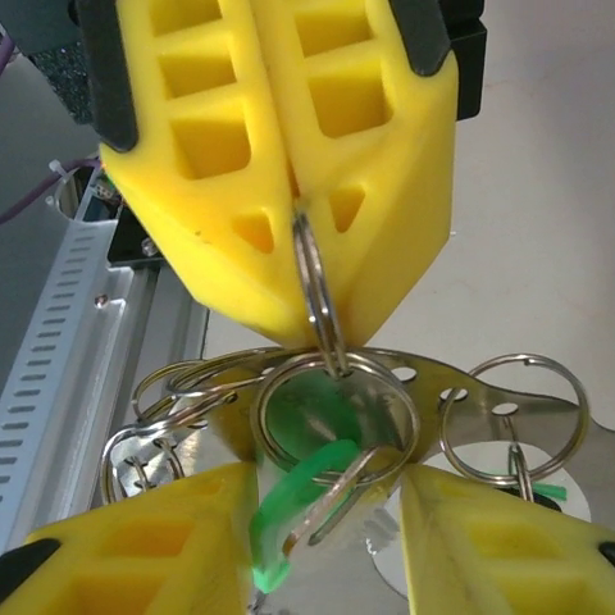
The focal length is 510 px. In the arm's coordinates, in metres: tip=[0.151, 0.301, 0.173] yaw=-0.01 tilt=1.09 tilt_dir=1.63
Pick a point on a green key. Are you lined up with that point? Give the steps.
Green key: pixel (300, 506)
Spot straight below the gripper: (330, 487)
Gap right in the picture ≈ -0.005 m
Gap up in the picture ≈ -0.004 m
Picture right, in the arm's axes = (cos(yaw), sin(yaw)) = (cos(-0.01), sin(-0.01)) = (1.000, -0.010)
Picture up, in the arm's axes = (-sin(yaw), cos(yaw)) = (0.010, 1.000)
Move = gap right × picture right + gap up × picture up = -0.005 × (1.000, -0.010) + (-0.004) × (0.010, 1.000) = (-0.005, -0.004) m
Goal = tip + move = (0.151, 0.301) + (-0.005, -0.004) = (0.146, 0.297) m
Distance to move = √((-0.005)² + (-0.004)²) = 0.006 m
Lined up (within 0.02 m)? 0.006 < 0.02, so yes
